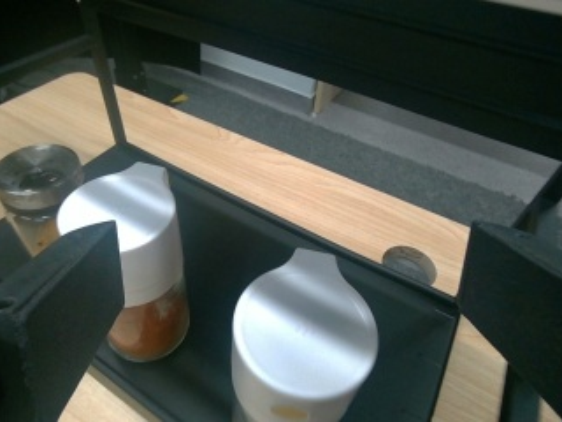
Q: what depth is pixel <146, 287> at
Tell me briefly.
A: Looks like 214 mm.
Q: If you stretched a string from pixel <301, 152> straight to pixel <146, 287>, how long would it be? Tell me briefly.
A: Somewhere around 1398 mm.
Q: Could you estimate how far pixel <301, 152> is from the camera? Answer in a sentence.
A: The camera is 1574 mm from pixel <301, 152>.
Q: How far away does pixel <369, 152> sit from the point where this was shot? Tell me briefly.
A: Approximately 1609 mm.
Q: Depth-wise, which is further back, pixel <410, 334> or pixel <86, 292>? Tell me briefly.
A: pixel <410, 334>
Q: how far away is pixel <396, 278> from the camera in this shot
Tell me briefly.
A: About 353 mm from the camera.
